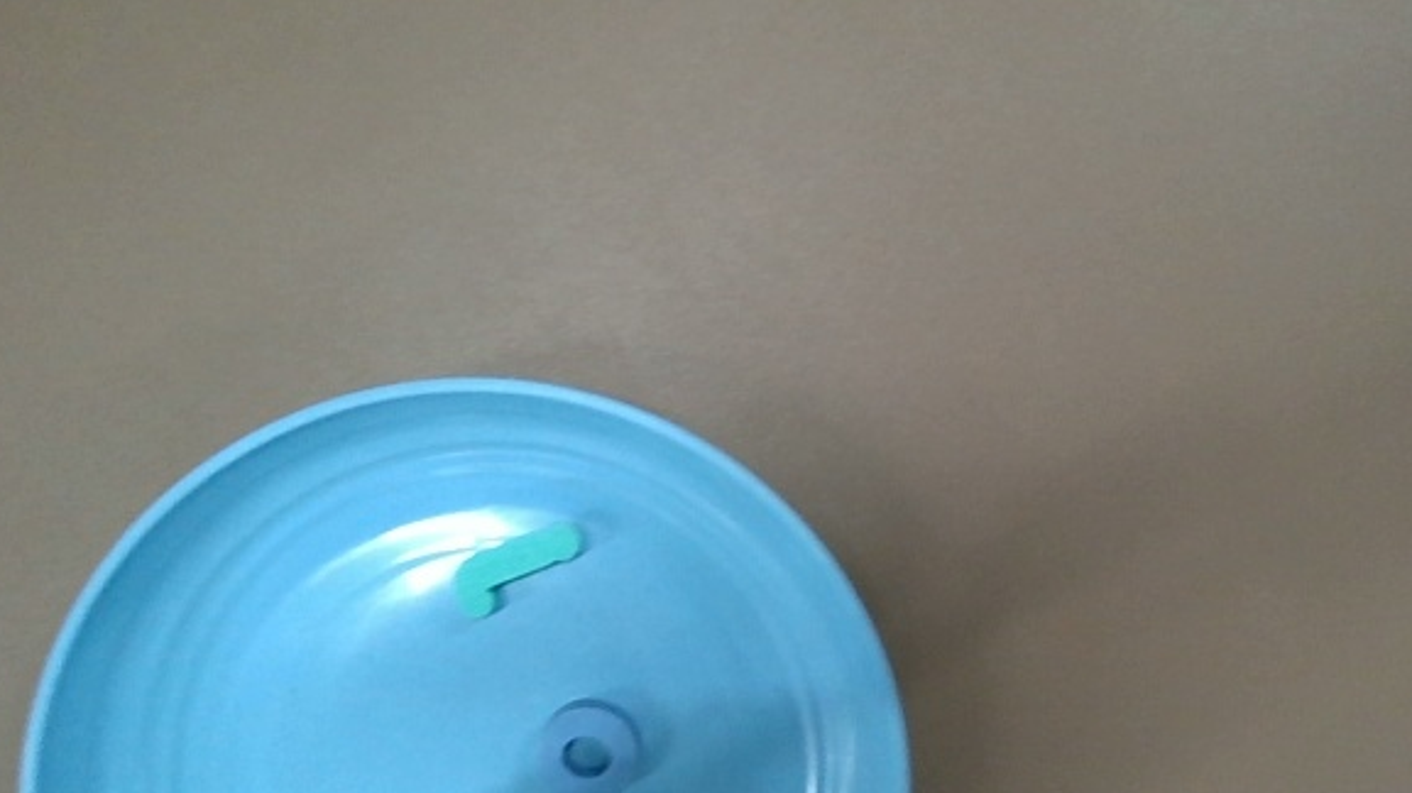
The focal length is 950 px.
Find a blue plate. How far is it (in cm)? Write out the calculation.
Pixel: (446, 613)
Edges: (43, 687), (905, 766)
Size in the image = √((905 − 43)² + (766 − 687)²) = 866 px
Actual size ≈ 19.2 cm
Depth = focal length × actual size / size in the image = 950 × 19.2 / 866 = 21.1 cm
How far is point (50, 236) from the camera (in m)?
0.221
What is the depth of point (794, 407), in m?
0.242
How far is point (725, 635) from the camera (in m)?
0.234
